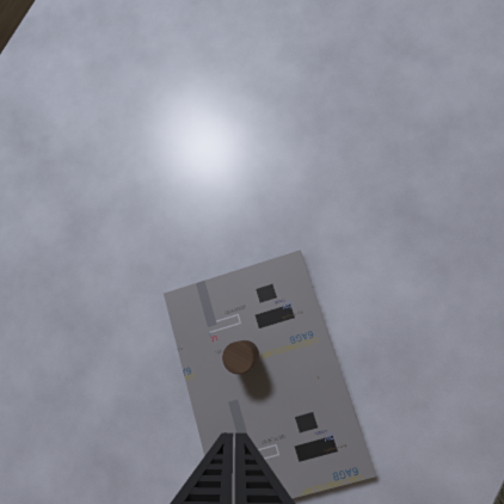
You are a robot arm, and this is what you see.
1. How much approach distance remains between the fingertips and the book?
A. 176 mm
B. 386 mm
A. 176 mm
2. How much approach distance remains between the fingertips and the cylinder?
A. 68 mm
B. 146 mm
B. 146 mm
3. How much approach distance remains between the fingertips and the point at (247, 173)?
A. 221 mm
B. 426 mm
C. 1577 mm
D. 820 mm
A. 221 mm
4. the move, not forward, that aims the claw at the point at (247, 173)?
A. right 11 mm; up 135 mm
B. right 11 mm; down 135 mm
A. right 11 mm; up 135 mm
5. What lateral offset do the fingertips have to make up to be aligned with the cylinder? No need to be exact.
right 4 mm
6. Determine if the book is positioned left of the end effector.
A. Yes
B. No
B. No
